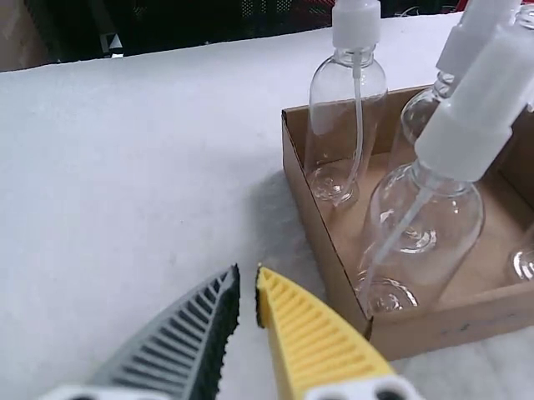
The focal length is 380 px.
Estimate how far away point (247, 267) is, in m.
0.25
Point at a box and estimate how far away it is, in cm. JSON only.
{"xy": [481, 306], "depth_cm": 17.1}
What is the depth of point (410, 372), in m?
0.20
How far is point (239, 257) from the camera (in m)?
0.25
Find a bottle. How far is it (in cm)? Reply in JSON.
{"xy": [349, 87], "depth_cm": 20.6}
